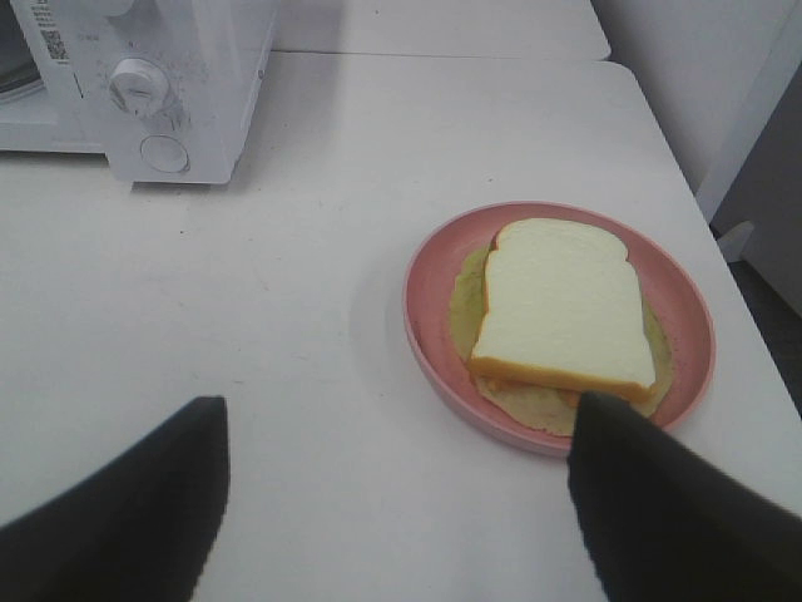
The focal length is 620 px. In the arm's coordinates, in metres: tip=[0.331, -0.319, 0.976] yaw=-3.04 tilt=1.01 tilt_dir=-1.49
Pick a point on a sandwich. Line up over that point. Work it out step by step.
Sandwich: at (557, 301)
Going straight down, the gripper lands: below the image
Gap right in the image ~ 0.113 m
Gap up in the image ~ 0.179 m
Image right, in the arm's axes = (cos(yaw), sin(yaw)) = (cos(-3.04), sin(-3.04)) = (-0.995, -0.101)
Image up, in the arm's axes = (-sin(yaw), cos(yaw)) = (0.101, -0.995)
Move = gap right * image right + gap up * image up = 0.113 * (-0.995, -0.101) + 0.179 * (0.101, -0.995) = (-0.094, -0.190) m
New position = tip + move = (0.331, -0.319) + (-0.094, -0.190) = (0.237, -0.509) m
Distance to move = sqrt((-0.094)**2 + (-0.190)**2) = 0.212 m
Lined up before moving (within 0.02 m)? 0.212 >= 0.02, so no
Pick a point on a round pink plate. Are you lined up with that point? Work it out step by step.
Round pink plate: at (426, 321)
Going straight down, the gripper lands: below the image
Gap right in the image ~ 0.033 m
Gap up in the image ~ 0.190 m
Image right, in the arm's axes = (cos(yaw), sin(yaw)) = (cos(-3.04), sin(-3.04)) = (-0.995, -0.101)
Image up, in the arm's axes = (-sin(yaw), cos(yaw)) = (0.101, -0.995)
Move = gap right * image right + gap up * image up = 0.033 * (-0.995, -0.101) + 0.190 * (0.101, -0.995) = (-0.014, -0.192) m
New position = tip + move = (0.331, -0.319) + (-0.014, -0.192) = (0.317, -0.511) m
Distance to move = sqrt((-0.014)**2 + (-0.192)**2) = 0.193 m
Lined up (within 0.02 m)? 0.193 >= 0.02, so no
